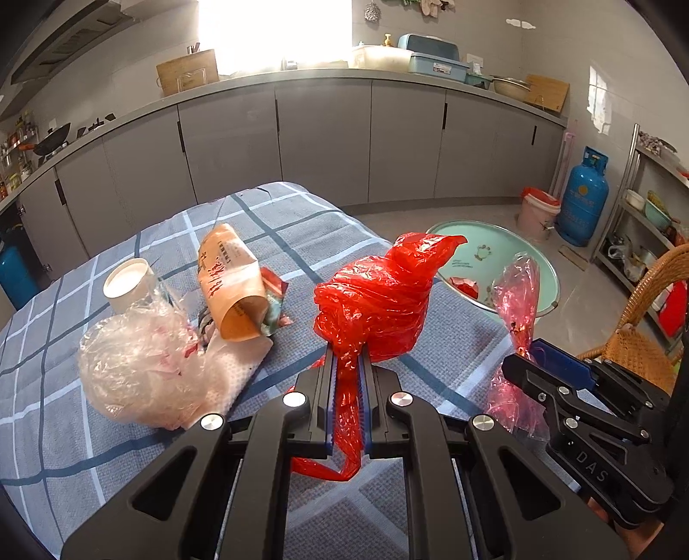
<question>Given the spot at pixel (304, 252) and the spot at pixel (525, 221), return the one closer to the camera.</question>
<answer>the spot at pixel (304, 252)</answer>
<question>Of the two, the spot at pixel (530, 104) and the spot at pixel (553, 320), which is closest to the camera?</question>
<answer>the spot at pixel (553, 320)</answer>
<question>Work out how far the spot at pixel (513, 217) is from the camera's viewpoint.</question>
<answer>57.5 in</answer>
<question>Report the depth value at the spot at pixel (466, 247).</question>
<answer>16.9 in</answer>
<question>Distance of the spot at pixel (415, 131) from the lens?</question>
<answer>44.2 in</answer>
